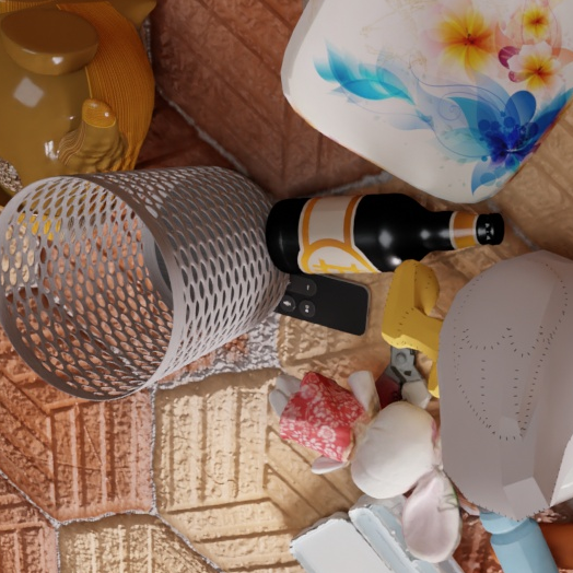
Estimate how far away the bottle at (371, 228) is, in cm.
75.7
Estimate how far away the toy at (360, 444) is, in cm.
81.1
